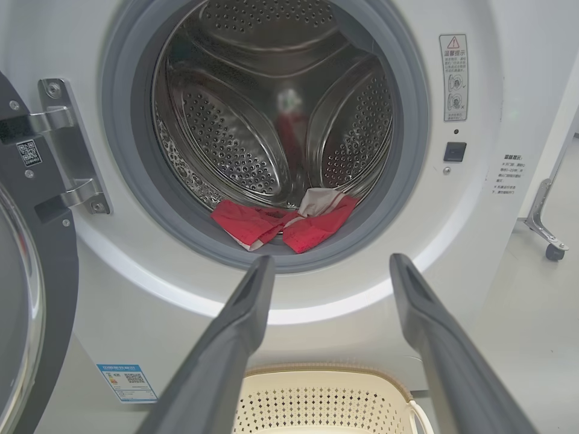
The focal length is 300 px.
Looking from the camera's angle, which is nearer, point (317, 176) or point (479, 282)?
point (479, 282)

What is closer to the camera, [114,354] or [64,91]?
[64,91]

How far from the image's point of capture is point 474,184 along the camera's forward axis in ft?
1.04

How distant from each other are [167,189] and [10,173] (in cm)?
13.8

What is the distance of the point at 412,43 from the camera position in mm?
269

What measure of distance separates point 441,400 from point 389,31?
29.6 cm

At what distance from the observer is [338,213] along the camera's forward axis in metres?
0.43

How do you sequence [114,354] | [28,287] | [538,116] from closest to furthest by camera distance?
[28,287] < [538,116] < [114,354]

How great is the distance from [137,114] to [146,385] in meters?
0.42

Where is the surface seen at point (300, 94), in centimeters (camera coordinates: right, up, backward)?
(2.3, 24.7, -61.4)

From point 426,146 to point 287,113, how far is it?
0.38 meters

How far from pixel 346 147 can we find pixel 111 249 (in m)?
0.50

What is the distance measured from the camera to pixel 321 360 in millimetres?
449

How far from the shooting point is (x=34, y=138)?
277mm

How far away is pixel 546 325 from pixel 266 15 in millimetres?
963

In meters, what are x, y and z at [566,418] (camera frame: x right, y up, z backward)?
(0.523, -0.383, -0.458)

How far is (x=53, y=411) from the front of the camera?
54.1 cm

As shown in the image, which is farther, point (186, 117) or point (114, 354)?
point (186, 117)

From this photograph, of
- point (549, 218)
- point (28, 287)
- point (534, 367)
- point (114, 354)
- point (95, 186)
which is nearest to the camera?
point (28, 287)

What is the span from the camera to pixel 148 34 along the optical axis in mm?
283

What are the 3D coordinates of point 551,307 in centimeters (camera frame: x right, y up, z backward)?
(73.3, -25.2, -71.7)

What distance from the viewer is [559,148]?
0.88 meters

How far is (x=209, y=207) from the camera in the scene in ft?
1.43
